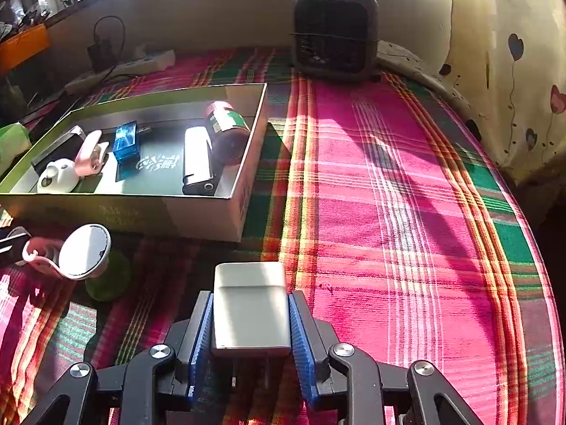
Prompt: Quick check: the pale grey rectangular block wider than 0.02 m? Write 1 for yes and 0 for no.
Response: 1

